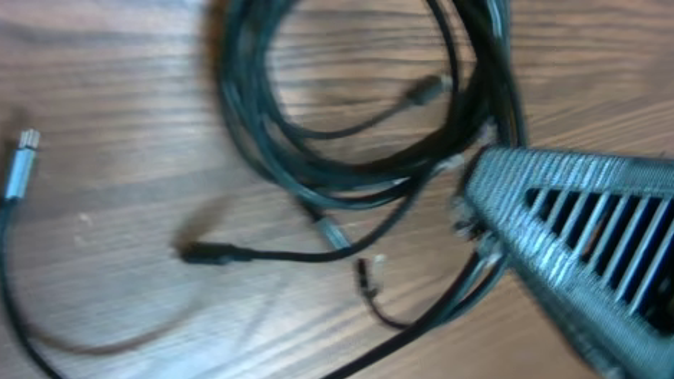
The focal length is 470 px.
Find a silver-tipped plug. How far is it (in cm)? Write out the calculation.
Pixel: (22, 162)
Edges: (12, 198), (31, 129)
Span in pixels = sqrt((31 - 12)**2 + (198 - 129)**2) = 72 px
Physical span ~ 2.9 cm
Depth = focal length * physical span / span in pixels = 470 * 2.9 / 72 = 18.9 cm
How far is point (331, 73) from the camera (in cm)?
22.9
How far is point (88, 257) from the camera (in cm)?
20.8
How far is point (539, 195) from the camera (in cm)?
12.0
